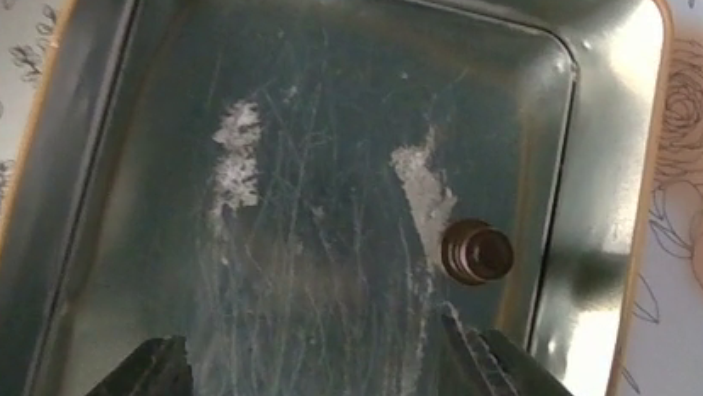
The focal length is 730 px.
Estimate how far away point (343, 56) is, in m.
0.188
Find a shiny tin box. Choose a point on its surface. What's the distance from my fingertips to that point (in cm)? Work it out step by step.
Where the fingertips would meet: pixel (332, 376), depth ≈ 9.5 cm
Shiny tin box: pixel (352, 75), depth ≈ 18.7 cm
Ahead = object depth − fingertip depth = 18.7 − 9.5 = 9.2 cm
Right of the fingertips ≈ 0.7 cm
Down from the fingertips ≈ -4.5 cm
Distance = √(ahead² + right² + down²) = √(9.2² + 0.7² + (-4.5)²) = 10.3 cm
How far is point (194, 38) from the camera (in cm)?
18.6
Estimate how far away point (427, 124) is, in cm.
18.7
